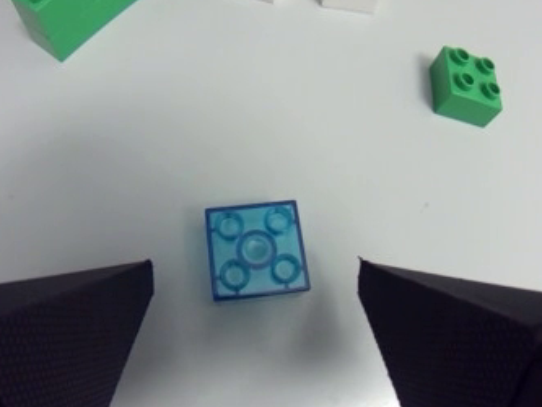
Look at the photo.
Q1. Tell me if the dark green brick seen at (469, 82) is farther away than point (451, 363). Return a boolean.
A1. true

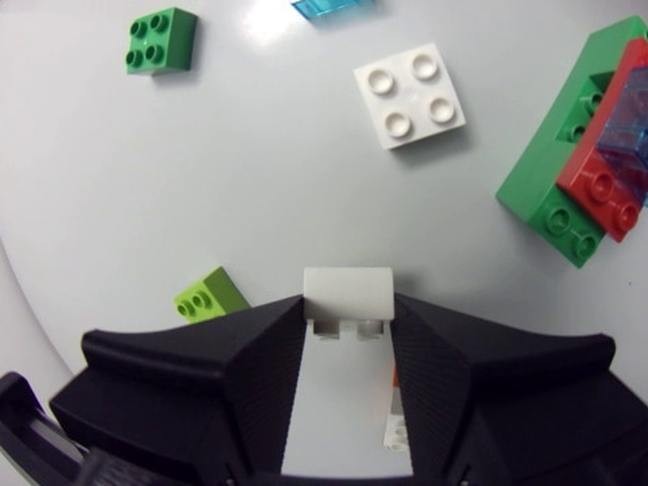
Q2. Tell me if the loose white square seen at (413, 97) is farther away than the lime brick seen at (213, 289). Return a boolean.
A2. false

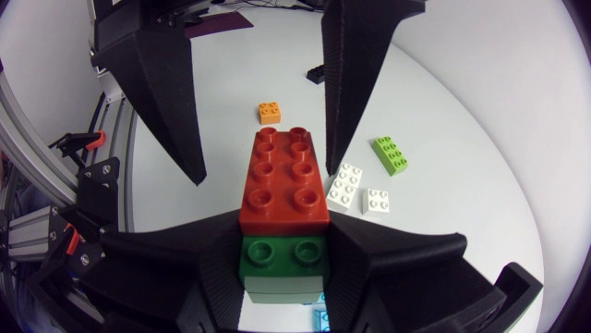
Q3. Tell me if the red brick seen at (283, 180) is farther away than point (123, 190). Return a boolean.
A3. false

